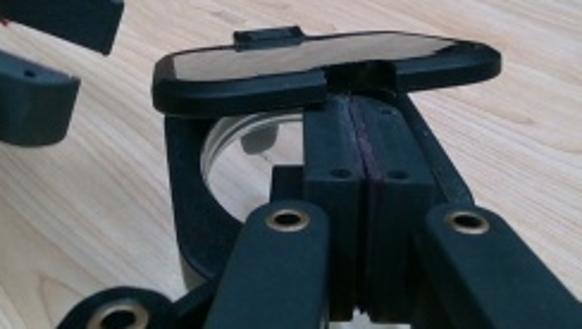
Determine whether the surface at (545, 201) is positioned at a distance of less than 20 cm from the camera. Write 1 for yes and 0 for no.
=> 0
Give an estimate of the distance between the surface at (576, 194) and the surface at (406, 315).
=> Straight-line distance, the surface at (576, 194) to the surface at (406, 315): 19.6 cm.
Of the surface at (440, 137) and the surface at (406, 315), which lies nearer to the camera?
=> Weighing the surface at (440, 137) against the surface at (406, 315) for camera distance, the nearer is the surface at (406, 315).
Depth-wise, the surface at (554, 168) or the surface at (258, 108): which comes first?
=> Between the surface at (554, 168) and the surface at (258, 108), the one more in the foreground is the surface at (258, 108).
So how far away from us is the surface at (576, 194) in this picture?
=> Relative to the camera, the surface at (576, 194) sits at a depth of 24.2 cm.
